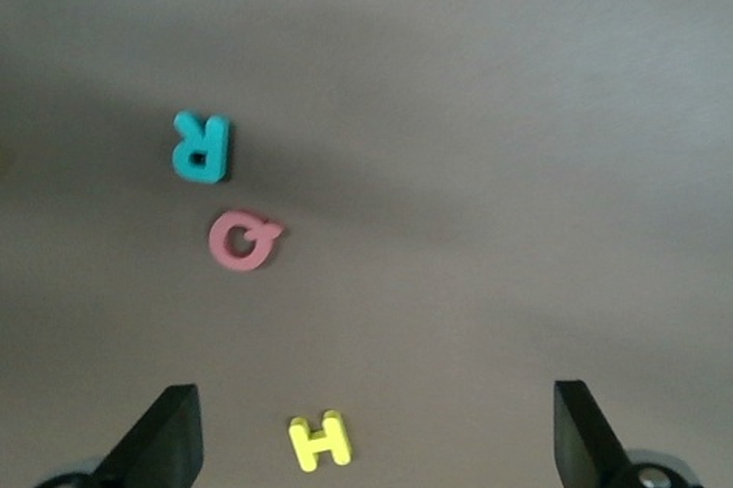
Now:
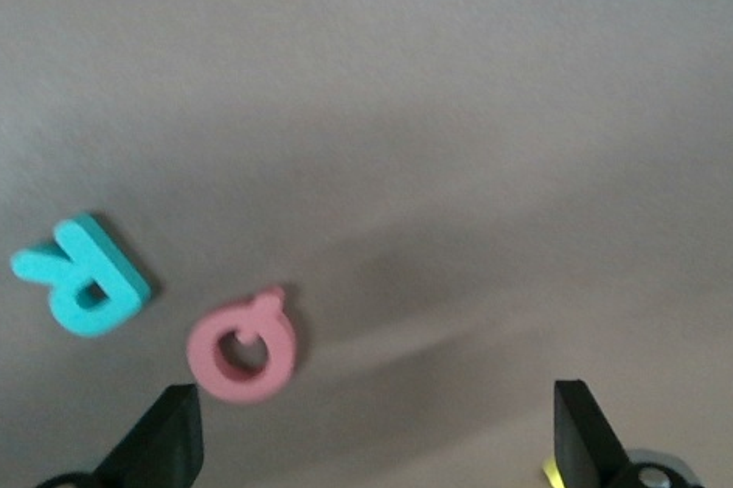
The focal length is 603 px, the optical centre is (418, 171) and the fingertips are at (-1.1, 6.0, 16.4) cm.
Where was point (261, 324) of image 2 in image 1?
[261, 236]
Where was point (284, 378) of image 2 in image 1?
[250, 269]
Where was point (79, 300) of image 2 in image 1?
[190, 156]
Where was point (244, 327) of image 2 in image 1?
[252, 231]
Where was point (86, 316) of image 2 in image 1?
[187, 166]
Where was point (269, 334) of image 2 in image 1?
[261, 243]
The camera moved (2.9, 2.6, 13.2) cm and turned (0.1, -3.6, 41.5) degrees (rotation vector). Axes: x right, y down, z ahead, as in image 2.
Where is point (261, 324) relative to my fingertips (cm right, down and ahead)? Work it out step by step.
Match in image 1: (261, 236)
Lens distortion: small
Without the rotation = (261, 236) rotated by (-0.1, 3.6, -41.5) degrees = (379, 310)
Shift in x = 379 - 261 = 118 px
Pixels from centre = 379 - 418 = -39 px
Depth = (focal length * move right - pixels from centre * move ahead) / shift = (603 * 2.9 - (-39) * 13.2) / 118 = (1748.7 - (-514.8)) / 118 = 2263.5 / 118 = 19.2 cm
Right of the camera = (x - centre x) * depth / focal length = (261 - 418) * 19.2 / 603 = -5.0 cm
Down from the camera = (y - centre y) * depth / focal length = (324 - 171) * 19.2 / 603 = 4.9 cm
Offset = (right, down, depth) - fingertips = (-5.0, 4.9, 19.2) - (-1.1, 6.0, 16.4) = (-3.9, -1.1, 2.8) cm
If I closed now, would that point be between the fingertips? no
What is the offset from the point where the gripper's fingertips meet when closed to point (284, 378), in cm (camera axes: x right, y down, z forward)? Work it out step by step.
Match in image 1: (250, 269)
Lens distortion: small
Without the rotation = (250, 269) rotated by (-0.1, 3.6, -41.5) degrees = (393, 342)
Shift in x = 393 - 284 = 109 px
Pixels from centre = 393 - 418 = -25 px
Depth = (focal length * move right - pixels from centre * move ahead) / shift = (603 * 2.9 - (-25) * 13.2) / 109 = (1748.7 - (-330)) / 109 = 2078.7 / 109 = 19.1 cm
Right of the camera = (x - centre x) * depth / focal length = (284 - 418) * 19.1 / 603 = -4.2 cm
Down from the camera = (y - centre y) * depth / focal length = (378 - 171) * 19.1 / 603 = 6.6 cm
Offset = (right, down, depth) - fingertips = (-4.2, 6.6, 19.1) - (-1.1, 6.0, 16.4) = (-3.1, 0.6, 2.7) cm
If I closed now, would that point be between the fingertips? no
